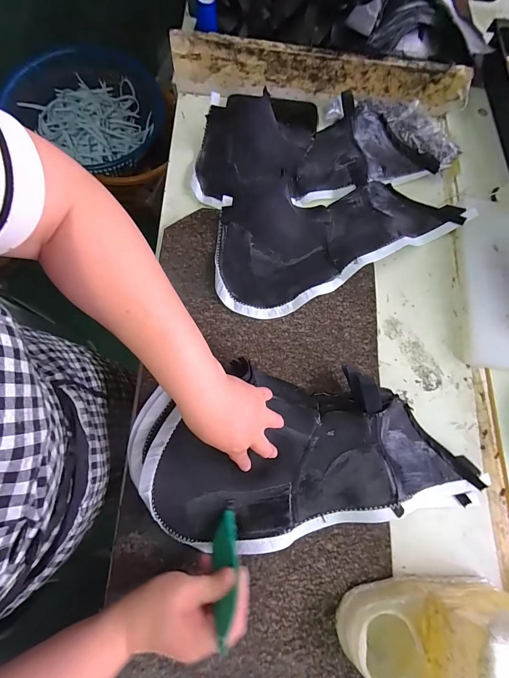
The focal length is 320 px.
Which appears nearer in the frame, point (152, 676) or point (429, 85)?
point (152, 676)

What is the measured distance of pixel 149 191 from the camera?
45.34 inches

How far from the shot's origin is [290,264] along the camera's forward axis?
0.50 meters

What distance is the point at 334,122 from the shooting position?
23.96 inches

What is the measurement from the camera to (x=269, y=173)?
562mm

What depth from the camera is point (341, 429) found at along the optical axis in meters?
0.41

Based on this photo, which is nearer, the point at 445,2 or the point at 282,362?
the point at 282,362

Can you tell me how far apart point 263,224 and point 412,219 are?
0.28m

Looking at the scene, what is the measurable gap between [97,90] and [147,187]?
517mm

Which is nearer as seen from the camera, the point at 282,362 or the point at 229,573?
the point at 229,573

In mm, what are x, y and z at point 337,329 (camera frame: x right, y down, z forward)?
(126, -15, 482)

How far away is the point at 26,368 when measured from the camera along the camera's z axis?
0.688 ft

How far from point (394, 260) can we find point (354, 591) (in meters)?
0.48

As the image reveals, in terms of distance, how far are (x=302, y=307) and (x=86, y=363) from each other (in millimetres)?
336

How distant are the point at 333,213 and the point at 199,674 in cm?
65.2

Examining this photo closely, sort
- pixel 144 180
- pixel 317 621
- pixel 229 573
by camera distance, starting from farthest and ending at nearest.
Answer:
pixel 144 180
pixel 317 621
pixel 229 573

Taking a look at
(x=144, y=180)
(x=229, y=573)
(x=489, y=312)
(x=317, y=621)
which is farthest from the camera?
(x=144, y=180)

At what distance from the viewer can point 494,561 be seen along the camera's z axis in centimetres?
41.9

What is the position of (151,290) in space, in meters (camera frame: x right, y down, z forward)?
(-0.088, -0.042, 0.272)

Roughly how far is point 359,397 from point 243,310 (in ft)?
0.66

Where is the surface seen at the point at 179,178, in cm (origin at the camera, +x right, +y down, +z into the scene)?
(-13.4, -28.5, 56.2)

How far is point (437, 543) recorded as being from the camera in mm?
425

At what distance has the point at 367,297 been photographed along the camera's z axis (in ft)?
1.64
